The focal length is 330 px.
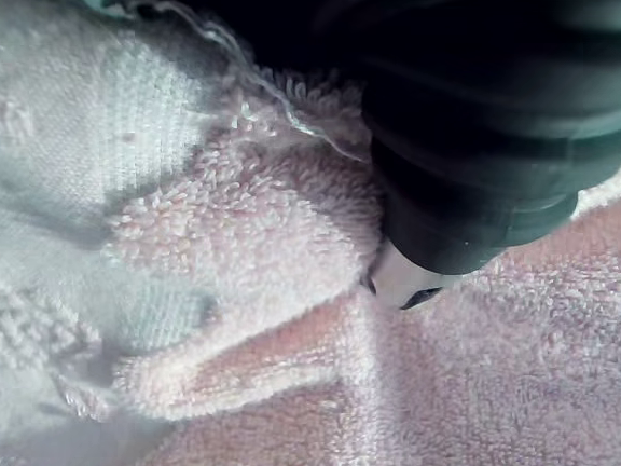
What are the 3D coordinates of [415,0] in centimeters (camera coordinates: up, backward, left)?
(4.0, -5.7, -1.8)

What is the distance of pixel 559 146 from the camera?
6.4cm

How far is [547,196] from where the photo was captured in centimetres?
7.2

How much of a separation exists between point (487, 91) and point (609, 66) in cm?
1.8

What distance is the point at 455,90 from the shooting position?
0.06m

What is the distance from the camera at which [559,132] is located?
6.2cm

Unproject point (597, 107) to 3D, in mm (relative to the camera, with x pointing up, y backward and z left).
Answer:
(22, -58, -51)

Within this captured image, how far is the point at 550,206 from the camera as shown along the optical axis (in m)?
0.07

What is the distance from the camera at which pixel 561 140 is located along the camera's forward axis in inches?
2.51

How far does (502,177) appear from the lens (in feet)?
0.22

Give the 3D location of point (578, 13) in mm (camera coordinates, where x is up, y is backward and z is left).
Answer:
(33, -49, -41)

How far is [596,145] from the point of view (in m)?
0.07

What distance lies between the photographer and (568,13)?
0.163ft
